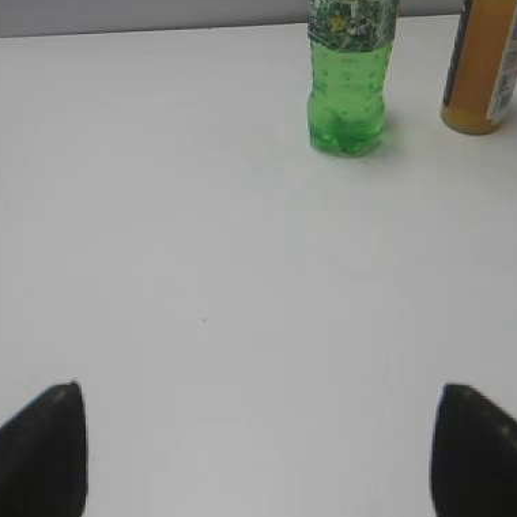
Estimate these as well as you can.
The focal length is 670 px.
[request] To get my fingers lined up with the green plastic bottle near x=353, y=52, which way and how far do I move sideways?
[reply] Right 7 centimeters.
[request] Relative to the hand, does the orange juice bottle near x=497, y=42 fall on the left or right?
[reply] Right.
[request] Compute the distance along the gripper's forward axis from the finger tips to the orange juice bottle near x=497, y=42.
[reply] ~40 centimeters.
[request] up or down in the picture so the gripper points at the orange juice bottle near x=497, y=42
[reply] Up.
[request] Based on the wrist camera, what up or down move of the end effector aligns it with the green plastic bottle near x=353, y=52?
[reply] Up 4 centimeters.
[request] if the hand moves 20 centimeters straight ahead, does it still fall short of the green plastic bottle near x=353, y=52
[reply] Yes.
